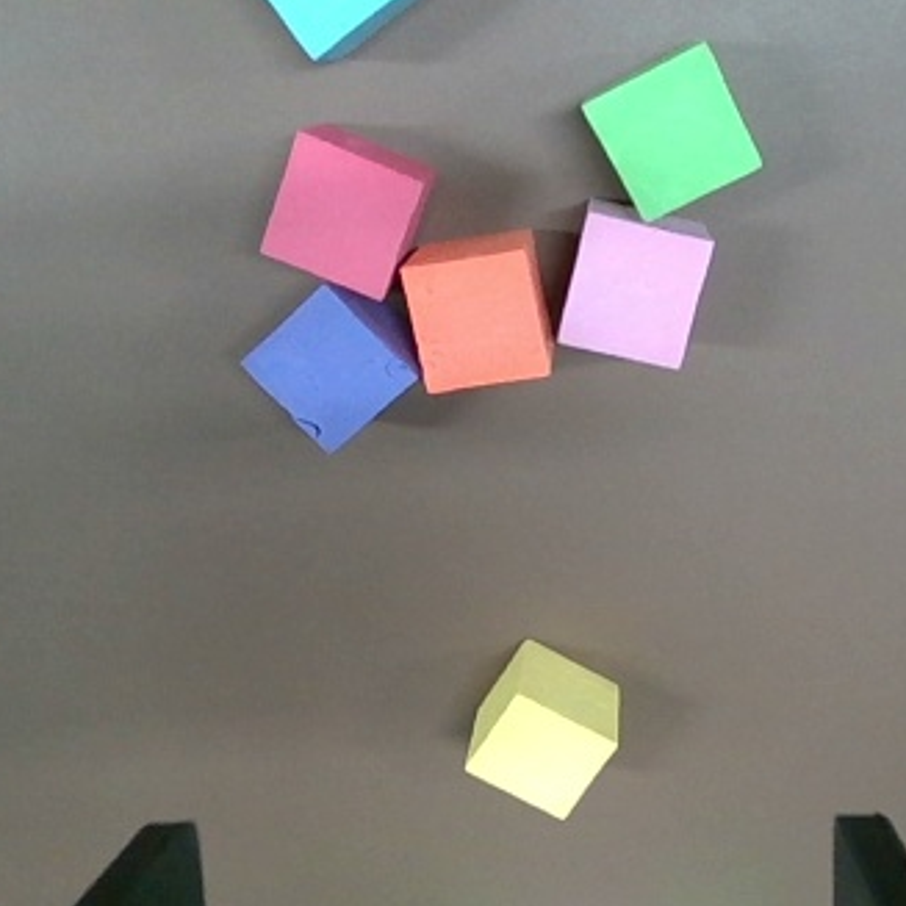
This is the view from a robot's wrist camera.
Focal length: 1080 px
end effector line-up move for the pink block at (347, 211) (mm; positive means right and down): [-95, -127]
the orange cube fingertip range (mm): 356
gripper advance to level with the pink block at (347, 211) (mm): 335
